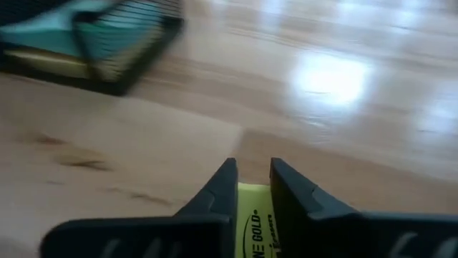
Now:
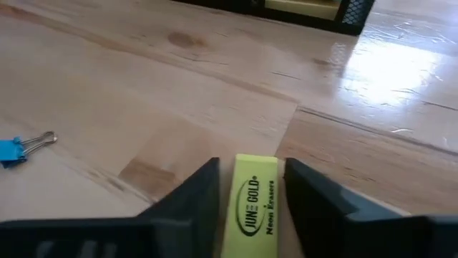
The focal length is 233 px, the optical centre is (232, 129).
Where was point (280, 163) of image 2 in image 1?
moved
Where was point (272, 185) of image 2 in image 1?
moved
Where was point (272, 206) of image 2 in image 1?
moved
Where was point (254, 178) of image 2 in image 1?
moved
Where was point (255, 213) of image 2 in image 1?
moved
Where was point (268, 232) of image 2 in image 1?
moved
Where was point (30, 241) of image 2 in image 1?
on the gripper
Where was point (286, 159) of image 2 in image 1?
on the gripper
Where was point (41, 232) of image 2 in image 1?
on the gripper
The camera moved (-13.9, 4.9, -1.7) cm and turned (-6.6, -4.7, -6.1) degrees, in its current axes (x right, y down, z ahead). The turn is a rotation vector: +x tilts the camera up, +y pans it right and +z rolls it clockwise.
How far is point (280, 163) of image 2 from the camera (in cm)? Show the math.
In image 1: it moved, so can't triangulate
Depth by eye ≈ 8.6 cm
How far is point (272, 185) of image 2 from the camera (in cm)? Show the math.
In image 1: it moved, so can't triangulate
Depth by eye ≈ 8.0 cm
